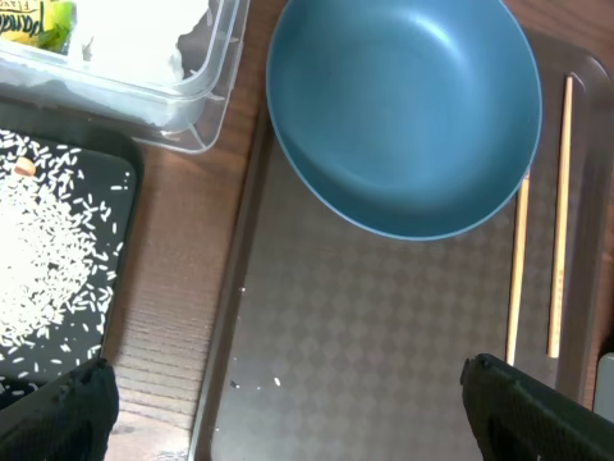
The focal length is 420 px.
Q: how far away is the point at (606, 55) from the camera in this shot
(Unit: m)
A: 0.390 m.
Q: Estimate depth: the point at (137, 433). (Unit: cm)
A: 27.4 cm.
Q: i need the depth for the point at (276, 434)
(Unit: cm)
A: 29.6 cm.
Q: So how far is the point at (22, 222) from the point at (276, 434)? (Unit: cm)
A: 22.6 cm.
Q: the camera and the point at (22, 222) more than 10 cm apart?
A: Yes.
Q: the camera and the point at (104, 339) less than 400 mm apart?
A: Yes.
